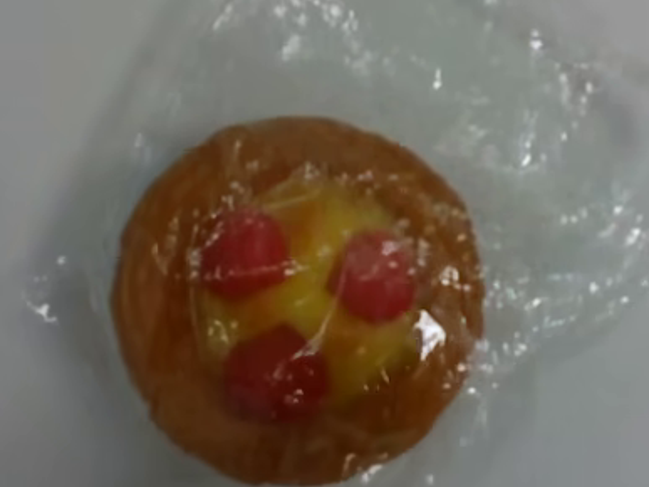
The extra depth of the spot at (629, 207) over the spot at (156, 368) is 5.8 cm.
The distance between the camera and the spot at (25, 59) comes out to 25.1 cm.
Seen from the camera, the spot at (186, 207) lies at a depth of 19.6 cm.
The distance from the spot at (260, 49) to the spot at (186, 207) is 7.0 cm.
